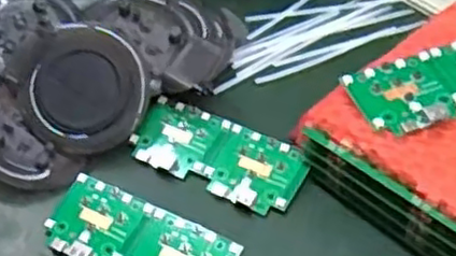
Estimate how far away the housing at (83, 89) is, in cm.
50.0
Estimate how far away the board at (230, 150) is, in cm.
48.0
